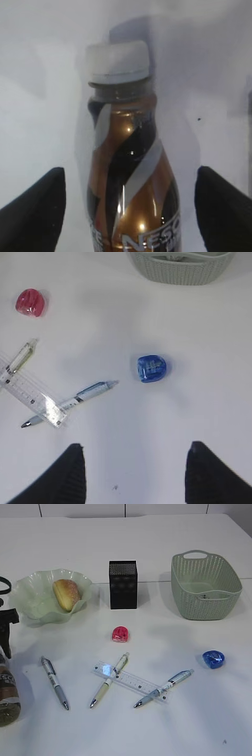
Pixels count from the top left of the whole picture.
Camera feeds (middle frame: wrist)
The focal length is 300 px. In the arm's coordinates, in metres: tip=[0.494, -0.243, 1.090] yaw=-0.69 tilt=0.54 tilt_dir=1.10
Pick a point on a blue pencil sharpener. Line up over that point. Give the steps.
Blue pencil sharpener: at (150, 368)
Going straight down, the gripper lands at: (156, 426)
Offset right in the image ≈ -0.006 m
Offset up in the image ≈ 0.082 m
Image right, in the arm's axes = (cos(yaw), sin(yaw)) = (cos(-0.69), sin(-0.69)) = (0.771, -0.637)
Image up, in the arm's axes = (-sin(yaw), cos(yaw)) = (0.637, 0.771)
Move = offset right × image right + offset up × image up = -0.006 × (0.771, -0.637) + 0.082 × (0.637, 0.771) = (0.048, 0.067) m
New position = tip + move = (0.494, -0.243) + (0.048, 0.067) = (0.542, -0.176) m
Distance to move = √(0.048² + 0.067²) = 0.082 m
Lined up already (within 0.02 m)? 0.082 ≥ 0.02, so no
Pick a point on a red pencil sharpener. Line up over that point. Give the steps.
Red pencil sharpener: at (30, 301)
Going straight down, the gripper lands at: (156, 426)
Offset right in the image ≈ -0.189 m
Offset up in the image ≈ 0.190 m
Image right, in the arm's axes = (cos(yaw), sin(yaw)) = (cos(-0.69), sin(-0.69)) = (0.771, -0.637)
Image up, in the arm's axes = (-sin(yaw), cos(yaw)) = (0.637, 0.771)
Move = offset right × image right + offset up × image up = -0.189 × (0.771, -0.637) + 0.190 × (0.637, 0.771) = (-0.025, 0.267) m
New position = tip + move = (0.494, -0.243) + (-0.025, 0.267) = (0.469, 0.024) m
Distance to move = √((-0.025)² + 0.267²) = 0.268 m
Lined up already (within 0.02 m)? 0.268 ≥ 0.02, so no
